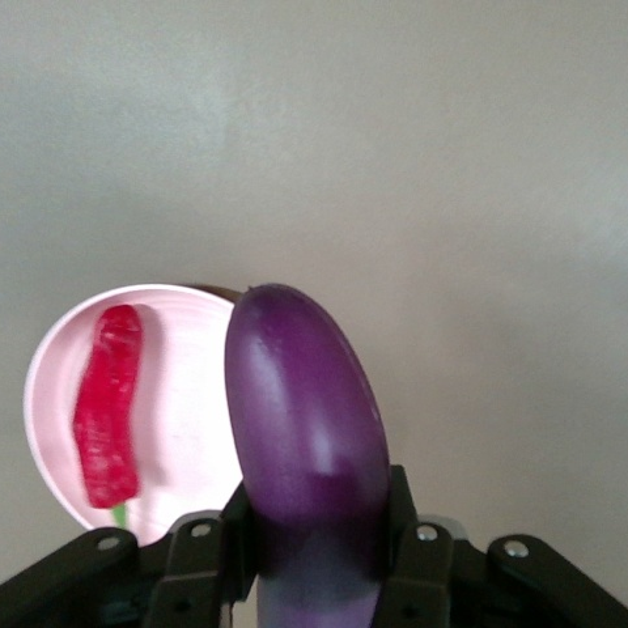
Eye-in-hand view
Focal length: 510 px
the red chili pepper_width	34 millimeters.
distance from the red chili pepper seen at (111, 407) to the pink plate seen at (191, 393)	49 millimeters.
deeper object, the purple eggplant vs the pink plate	The pink plate.
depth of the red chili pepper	314 millimeters.
